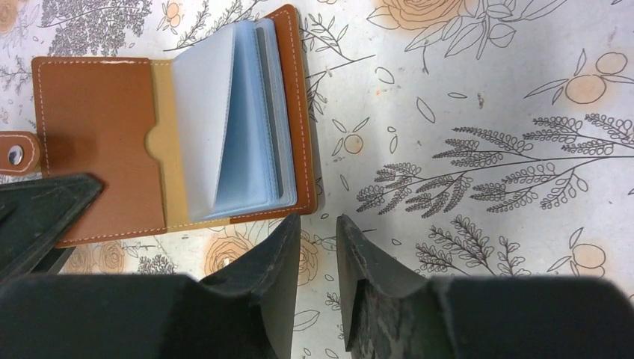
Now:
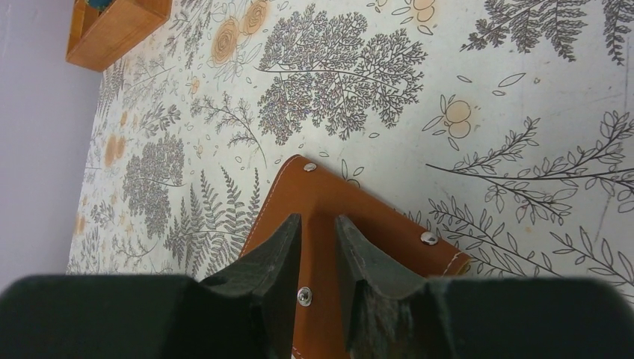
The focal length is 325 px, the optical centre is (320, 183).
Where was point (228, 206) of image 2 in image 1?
hidden
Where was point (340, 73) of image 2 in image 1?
[102, 10]
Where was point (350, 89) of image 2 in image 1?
[110, 19]
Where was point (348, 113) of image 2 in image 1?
[113, 36]
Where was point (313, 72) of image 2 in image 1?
[84, 15]
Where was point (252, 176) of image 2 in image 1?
hidden
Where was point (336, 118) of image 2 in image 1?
[107, 43]
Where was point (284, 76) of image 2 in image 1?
[63, 25]
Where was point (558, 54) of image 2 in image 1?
out of view
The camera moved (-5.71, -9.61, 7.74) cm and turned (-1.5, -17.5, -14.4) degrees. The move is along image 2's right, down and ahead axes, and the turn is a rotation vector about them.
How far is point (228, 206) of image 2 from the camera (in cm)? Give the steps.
Match in image 1: hidden, so can't triangulate
Depth by eye: about 23.7 cm
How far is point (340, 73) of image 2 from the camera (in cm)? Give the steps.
Match in image 1: (102, 10)
Lens distortion: small
Without the rotation = (102, 10) rotated by (1.5, 17.5, 14.4) degrees = (265, -12)
Disparity in y = -12 - 73 = -85 px
Pixels from centre = -12 - 183 = -195 px
Depth = (focal length * move down - pixels from centre * move ahead) / disparity = (325 * (-9.61) - (-195) * 7.74) / (-85) = (-3123.25 - (-1509.3)) / (-85) = -1613.95 / (-85) = 19.0 cm
